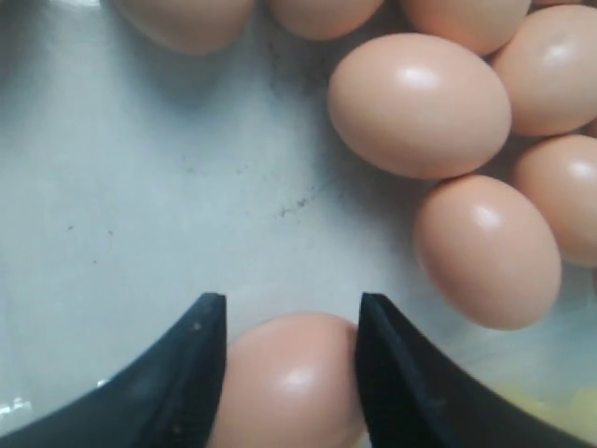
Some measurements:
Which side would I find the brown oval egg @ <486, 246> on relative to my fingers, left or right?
Looks like right.

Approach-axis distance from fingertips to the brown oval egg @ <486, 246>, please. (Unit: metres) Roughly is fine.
That'd be 0.02 m.

